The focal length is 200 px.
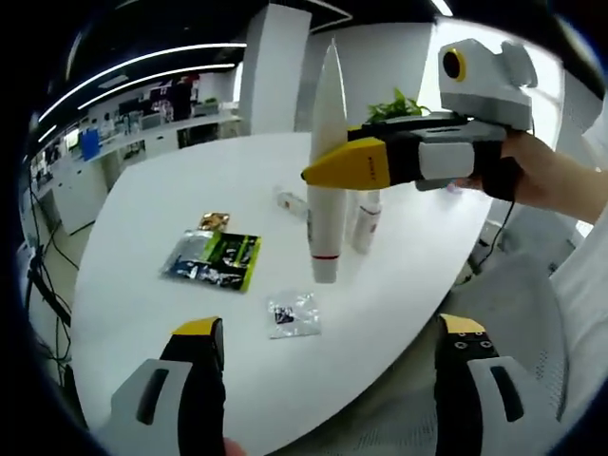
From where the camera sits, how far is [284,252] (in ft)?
1.06

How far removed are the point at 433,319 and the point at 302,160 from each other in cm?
65.7

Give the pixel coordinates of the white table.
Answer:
(152,313)

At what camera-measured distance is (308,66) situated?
2441mm

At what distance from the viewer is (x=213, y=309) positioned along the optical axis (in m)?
0.22

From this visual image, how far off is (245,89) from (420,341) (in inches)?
120.87

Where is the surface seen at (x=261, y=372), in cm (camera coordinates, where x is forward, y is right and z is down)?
(17.0, -6.5, 14.8)

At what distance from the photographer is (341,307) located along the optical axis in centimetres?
25.5

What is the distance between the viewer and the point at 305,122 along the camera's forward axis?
9.892 ft

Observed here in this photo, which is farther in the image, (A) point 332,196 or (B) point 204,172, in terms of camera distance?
(B) point 204,172

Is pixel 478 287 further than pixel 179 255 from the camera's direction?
No

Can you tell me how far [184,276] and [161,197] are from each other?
1.078 ft

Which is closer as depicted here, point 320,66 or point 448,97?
point 448,97

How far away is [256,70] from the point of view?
180.9 cm

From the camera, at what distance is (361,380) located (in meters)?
0.18

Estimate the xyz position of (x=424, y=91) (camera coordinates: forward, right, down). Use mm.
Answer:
(1711, 1195, -1684)

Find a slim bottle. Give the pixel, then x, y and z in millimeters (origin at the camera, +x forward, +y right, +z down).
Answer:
[290, 201], at (411, -68, -67)

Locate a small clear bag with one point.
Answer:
(293, 313)

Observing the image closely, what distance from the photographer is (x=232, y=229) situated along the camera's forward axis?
349mm

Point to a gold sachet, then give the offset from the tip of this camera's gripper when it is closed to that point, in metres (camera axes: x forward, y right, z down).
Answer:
(213, 220), offset (0.235, -0.217, -0.077)

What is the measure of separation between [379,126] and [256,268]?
0.25 meters

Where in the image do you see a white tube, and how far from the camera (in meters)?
[327, 218], 0.137 meters
